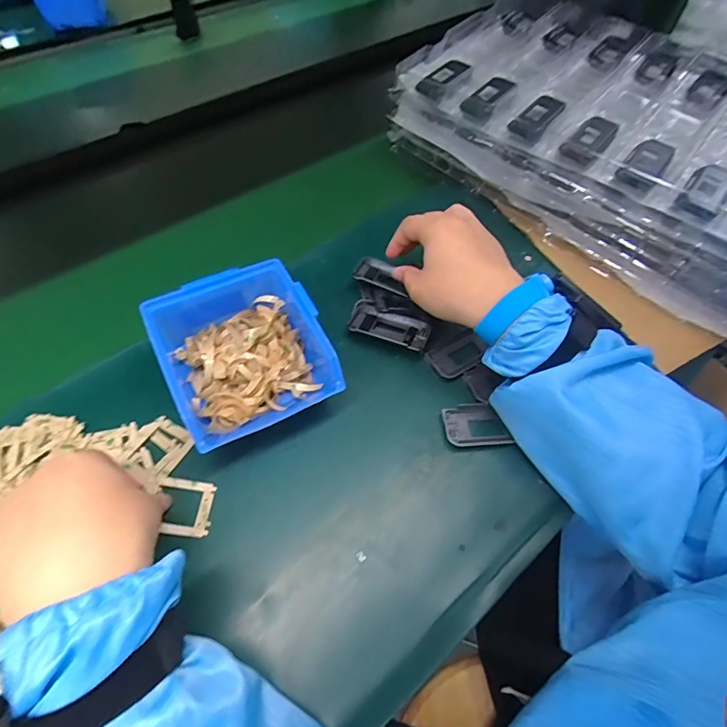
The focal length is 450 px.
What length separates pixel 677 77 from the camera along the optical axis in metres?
0.50

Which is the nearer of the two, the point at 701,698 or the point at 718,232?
the point at 701,698

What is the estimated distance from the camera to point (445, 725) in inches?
19.76

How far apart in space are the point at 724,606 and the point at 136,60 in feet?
3.55

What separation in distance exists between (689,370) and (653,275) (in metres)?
0.10

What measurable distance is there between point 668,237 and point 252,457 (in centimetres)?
43.5

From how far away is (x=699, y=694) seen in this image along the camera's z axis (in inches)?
8.62

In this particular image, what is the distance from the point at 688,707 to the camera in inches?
8.55

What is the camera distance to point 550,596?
18.08 inches

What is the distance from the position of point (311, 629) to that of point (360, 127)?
30.66 inches

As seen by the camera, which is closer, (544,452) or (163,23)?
(544,452)

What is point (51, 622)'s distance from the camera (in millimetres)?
193

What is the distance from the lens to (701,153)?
0.44 metres

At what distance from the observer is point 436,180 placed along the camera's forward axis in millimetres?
571

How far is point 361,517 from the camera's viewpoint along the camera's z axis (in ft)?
1.14

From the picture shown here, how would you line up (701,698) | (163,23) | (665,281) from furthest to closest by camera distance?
(163,23)
(665,281)
(701,698)

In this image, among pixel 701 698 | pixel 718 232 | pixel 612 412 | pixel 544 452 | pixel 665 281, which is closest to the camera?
pixel 701 698

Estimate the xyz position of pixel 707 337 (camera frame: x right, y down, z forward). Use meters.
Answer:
(0.342, -0.025, 0.442)

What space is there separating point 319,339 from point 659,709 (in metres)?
0.30

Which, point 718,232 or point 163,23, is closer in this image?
point 718,232

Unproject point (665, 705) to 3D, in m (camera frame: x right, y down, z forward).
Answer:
(0.152, 0.172, 0.224)

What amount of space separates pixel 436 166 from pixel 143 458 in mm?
468

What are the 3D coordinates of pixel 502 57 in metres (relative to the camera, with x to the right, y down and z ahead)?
(0.184, -0.408, 0.593)
